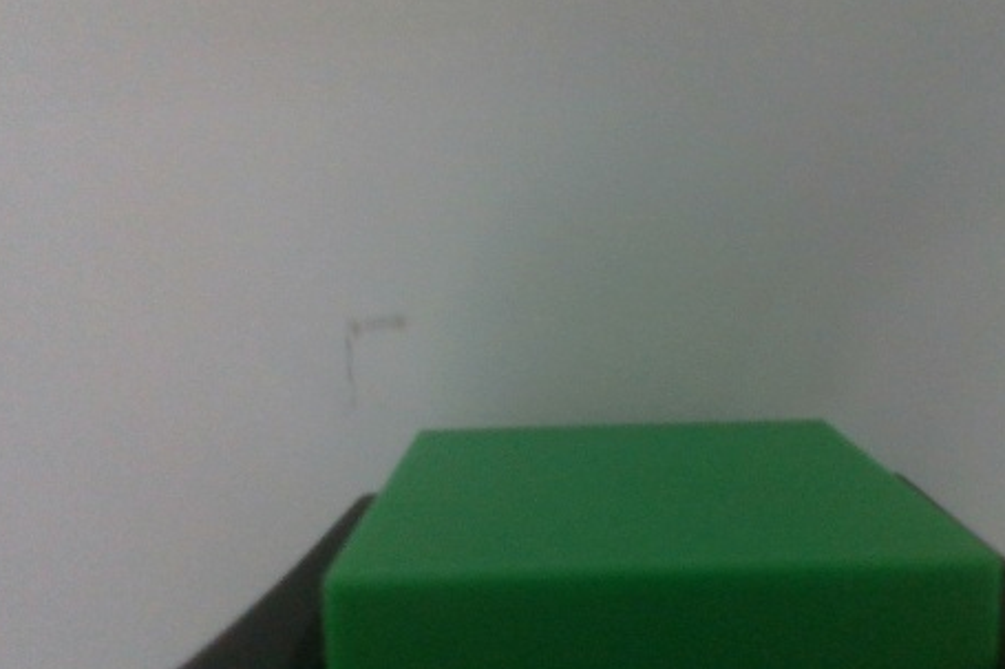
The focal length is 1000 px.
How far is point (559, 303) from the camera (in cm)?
14.3
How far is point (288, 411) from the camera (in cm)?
14.1
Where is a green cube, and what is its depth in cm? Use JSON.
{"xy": [683, 566], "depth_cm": 8.7}
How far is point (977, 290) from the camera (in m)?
0.15
